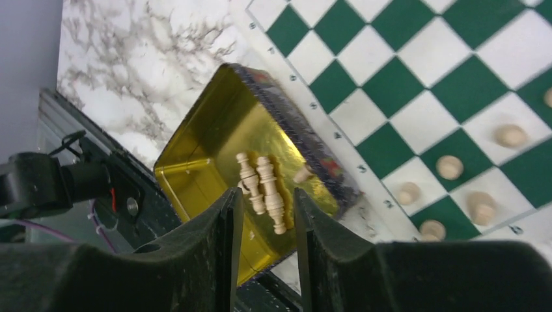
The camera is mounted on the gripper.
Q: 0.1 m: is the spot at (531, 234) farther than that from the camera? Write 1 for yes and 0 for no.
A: 1
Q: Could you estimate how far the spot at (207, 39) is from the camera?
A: 0.331 m
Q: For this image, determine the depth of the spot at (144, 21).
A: 0.389 m
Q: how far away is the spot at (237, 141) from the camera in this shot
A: 0.322 m
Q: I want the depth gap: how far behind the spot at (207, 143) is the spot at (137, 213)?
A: 0.100 m
